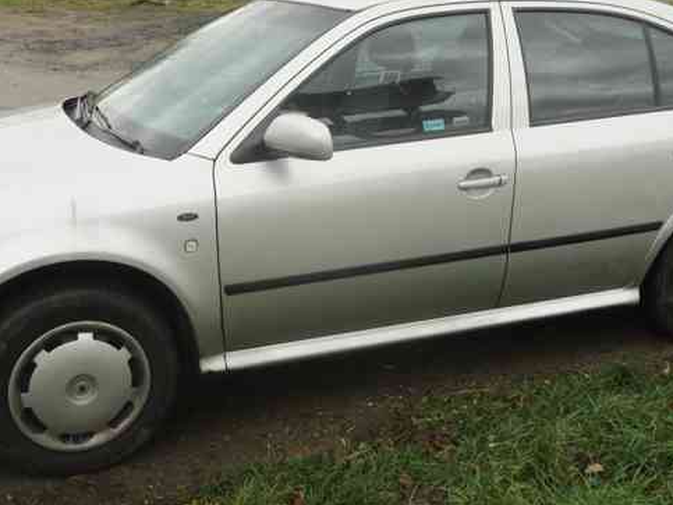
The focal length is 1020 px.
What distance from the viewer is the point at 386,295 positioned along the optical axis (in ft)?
12.8

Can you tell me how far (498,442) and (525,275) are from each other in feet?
2.86

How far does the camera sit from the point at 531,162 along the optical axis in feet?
13.2

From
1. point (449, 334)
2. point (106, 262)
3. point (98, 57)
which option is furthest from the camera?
point (98, 57)

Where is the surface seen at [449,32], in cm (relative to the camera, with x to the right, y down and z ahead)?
(45, -88, 408)

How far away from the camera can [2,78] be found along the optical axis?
1270 centimetres

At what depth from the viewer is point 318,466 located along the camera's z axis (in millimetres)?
3463

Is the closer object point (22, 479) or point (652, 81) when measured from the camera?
point (22, 479)

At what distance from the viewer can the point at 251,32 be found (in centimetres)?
430

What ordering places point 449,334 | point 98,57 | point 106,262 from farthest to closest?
1. point 98,57
2. point 449,334
3. point 106,262

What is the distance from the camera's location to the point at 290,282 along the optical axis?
3.72 meters

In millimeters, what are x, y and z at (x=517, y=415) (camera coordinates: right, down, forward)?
(674, 605, 3797)

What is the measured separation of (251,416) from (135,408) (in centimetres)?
60

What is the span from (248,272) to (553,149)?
135 centimetres

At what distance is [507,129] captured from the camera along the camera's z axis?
403 centimetres

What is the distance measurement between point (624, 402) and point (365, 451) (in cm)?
98

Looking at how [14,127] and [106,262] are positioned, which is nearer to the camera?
[106,262]

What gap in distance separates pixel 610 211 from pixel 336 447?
152cm

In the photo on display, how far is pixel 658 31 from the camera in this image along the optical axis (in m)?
4.48

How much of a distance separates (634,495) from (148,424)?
1672 mm

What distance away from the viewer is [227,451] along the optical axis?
3774mm

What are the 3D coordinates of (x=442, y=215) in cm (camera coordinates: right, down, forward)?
(40, -14, 389)
